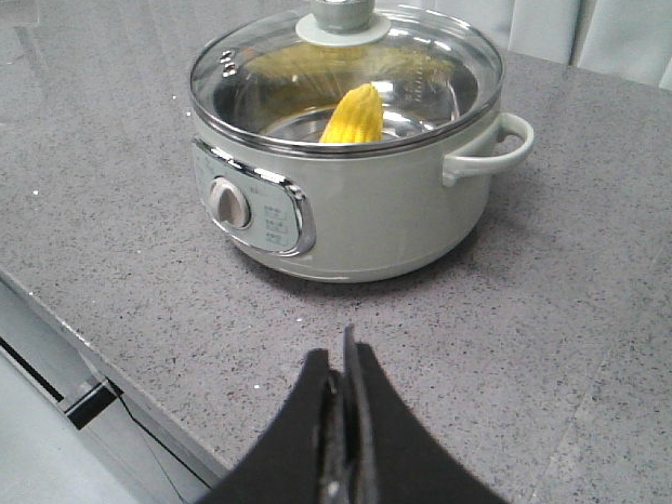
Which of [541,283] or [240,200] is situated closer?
[240,200]

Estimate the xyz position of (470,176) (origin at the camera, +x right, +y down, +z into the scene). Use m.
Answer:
(0.088, -0.049, 0.349)

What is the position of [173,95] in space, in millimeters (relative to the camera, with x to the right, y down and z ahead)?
(-208, -200, 681)

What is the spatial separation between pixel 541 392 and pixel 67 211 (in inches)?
17.57

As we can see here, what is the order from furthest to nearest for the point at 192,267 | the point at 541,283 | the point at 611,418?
the point at 192,267 → the point at 541,283 → the point at 611,418

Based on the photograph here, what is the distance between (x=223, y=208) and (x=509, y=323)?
225 millimetres

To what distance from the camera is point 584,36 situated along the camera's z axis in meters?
0.663

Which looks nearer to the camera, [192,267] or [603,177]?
[192,267]

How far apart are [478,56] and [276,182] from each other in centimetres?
19.7

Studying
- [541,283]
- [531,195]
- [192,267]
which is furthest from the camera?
[531,195]

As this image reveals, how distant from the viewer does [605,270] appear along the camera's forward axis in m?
0.433

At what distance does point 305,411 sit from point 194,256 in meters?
0.396

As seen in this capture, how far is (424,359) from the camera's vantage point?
37.8cm

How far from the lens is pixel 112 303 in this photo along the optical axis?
1.406ft

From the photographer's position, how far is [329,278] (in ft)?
1.310

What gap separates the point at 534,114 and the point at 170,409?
1.624 feet

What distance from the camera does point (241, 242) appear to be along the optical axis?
1.299ft

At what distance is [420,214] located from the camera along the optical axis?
1.207 feet

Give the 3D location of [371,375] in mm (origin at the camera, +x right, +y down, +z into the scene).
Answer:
(7, 23, 98)

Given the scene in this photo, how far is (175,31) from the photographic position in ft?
2.727

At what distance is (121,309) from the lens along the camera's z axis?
0.422 meters

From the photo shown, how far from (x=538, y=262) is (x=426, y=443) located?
0.397 metres

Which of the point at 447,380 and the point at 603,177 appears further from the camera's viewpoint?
the point at 603,177
